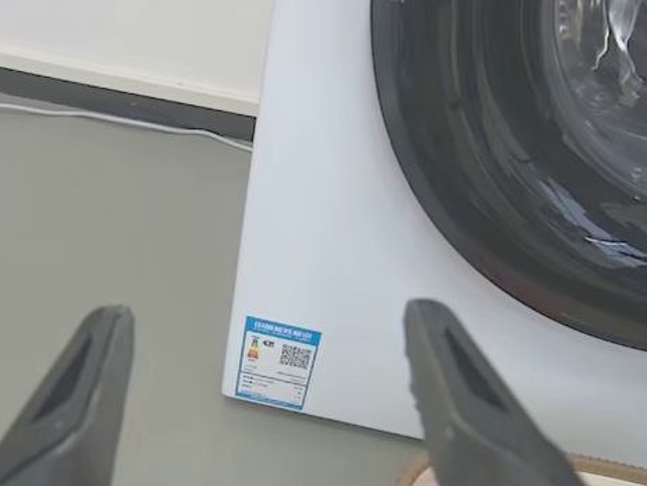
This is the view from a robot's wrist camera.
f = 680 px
| required jaw opening for the label | 68 mm |
| camera depth of the label | 610 mm |
